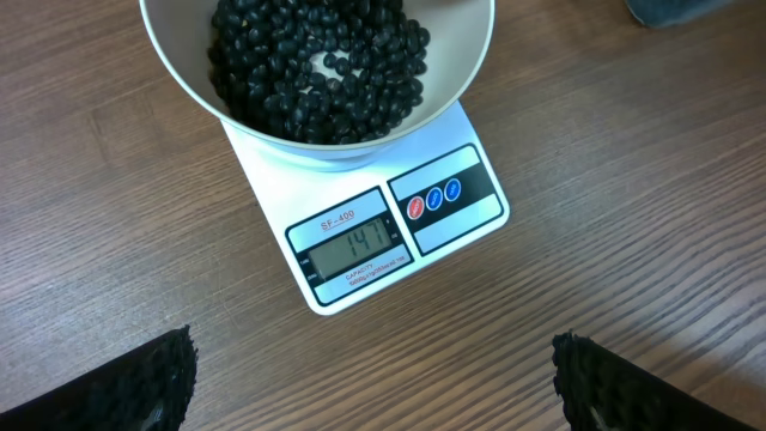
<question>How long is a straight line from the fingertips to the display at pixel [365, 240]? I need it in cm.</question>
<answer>16.1 cm.</answer>
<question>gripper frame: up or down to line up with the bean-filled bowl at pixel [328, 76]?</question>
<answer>Up.</answer>
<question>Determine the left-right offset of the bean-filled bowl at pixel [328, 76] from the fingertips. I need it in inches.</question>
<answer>1.4 in to the left.</answer>
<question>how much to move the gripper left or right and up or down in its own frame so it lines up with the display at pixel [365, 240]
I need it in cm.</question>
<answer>1.2 cm to the left, 5.4 cm down.</answer>
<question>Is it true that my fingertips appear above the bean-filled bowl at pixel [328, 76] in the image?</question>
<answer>No.</answer>
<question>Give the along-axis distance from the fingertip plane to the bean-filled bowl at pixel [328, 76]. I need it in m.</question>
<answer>0.185 m.</answer>
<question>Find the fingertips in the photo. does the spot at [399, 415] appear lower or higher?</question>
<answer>Lower.</answer>
